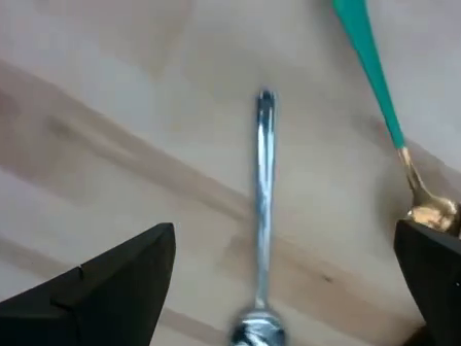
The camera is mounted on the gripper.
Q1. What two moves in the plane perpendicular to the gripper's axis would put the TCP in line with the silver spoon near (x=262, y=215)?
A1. 0.010 metres left and 0.031 metres down.

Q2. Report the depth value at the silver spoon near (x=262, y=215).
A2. Roughly 0.197 metres.

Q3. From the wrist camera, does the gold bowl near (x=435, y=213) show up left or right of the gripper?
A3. Right.

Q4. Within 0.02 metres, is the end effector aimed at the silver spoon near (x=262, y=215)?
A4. No.

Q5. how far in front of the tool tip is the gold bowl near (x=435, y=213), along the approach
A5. Roughly 0.077 metres.

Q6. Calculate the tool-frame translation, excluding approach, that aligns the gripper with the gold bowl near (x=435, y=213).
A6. 0.089 metres right and 0.028 metres down.

